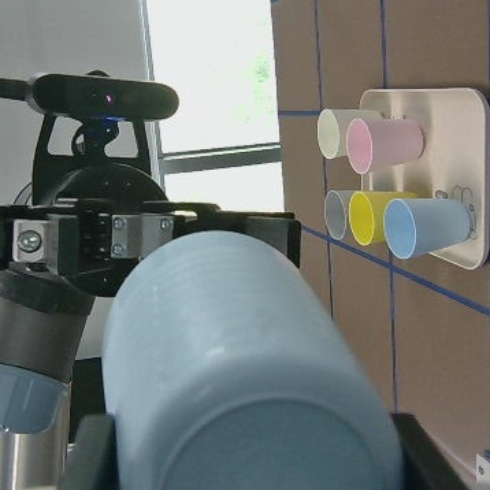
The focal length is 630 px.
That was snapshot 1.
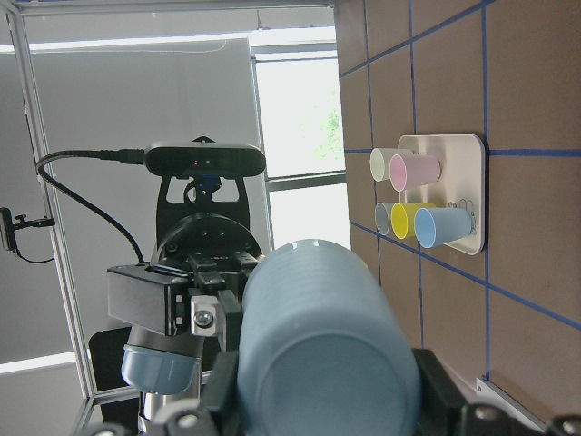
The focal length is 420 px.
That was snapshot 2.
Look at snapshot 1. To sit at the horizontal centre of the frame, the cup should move left.
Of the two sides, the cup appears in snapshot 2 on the right.
